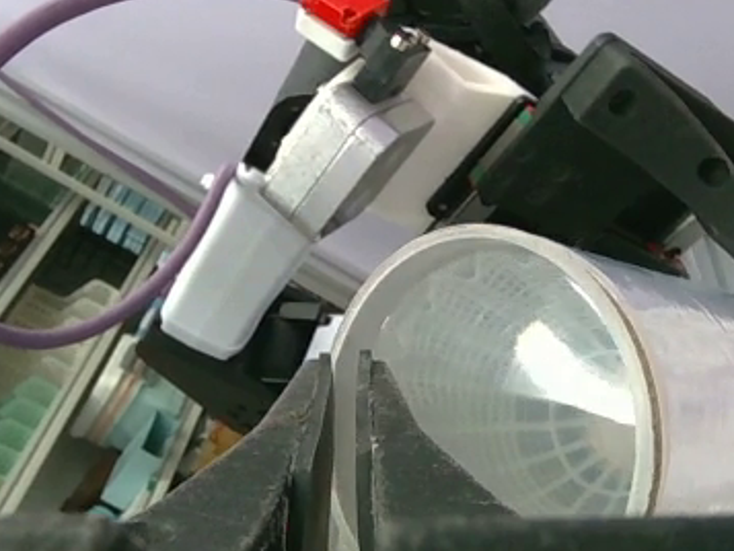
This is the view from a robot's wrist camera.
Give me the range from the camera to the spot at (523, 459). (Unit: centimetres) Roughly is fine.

17

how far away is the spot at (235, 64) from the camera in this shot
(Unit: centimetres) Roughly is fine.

69

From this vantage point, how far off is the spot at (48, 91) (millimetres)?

736

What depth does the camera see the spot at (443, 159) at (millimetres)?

253

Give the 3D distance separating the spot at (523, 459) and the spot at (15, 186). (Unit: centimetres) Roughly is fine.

288

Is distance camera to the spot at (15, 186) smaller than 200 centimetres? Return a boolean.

false

